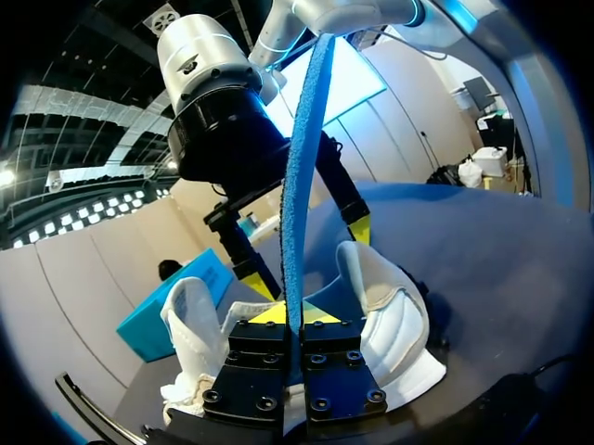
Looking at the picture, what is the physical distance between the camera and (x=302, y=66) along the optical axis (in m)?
1.230

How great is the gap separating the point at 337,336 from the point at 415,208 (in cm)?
35.8

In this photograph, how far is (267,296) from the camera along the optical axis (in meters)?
0.168

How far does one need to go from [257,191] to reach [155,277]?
2395mm

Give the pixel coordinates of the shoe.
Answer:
(384, 315)

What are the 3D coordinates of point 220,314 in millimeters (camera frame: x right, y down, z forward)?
(-191, 224, 440)

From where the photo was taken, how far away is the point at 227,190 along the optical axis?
0.162 metres

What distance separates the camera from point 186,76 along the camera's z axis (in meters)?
0.117

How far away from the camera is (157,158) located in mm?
4689

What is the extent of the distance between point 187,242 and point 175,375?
2.569m

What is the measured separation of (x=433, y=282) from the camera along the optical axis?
0.568 feet

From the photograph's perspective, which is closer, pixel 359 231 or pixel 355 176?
pixel 359 231

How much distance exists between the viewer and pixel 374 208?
48.1 cm

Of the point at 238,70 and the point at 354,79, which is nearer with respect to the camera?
the point at 238,70

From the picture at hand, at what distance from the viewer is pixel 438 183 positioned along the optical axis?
5.598 ft

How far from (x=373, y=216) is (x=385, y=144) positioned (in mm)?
1875

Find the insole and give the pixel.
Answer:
(303,176)

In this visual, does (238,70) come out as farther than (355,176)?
No

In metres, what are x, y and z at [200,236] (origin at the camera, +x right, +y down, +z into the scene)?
(-1.375, 0.142, 2.627)
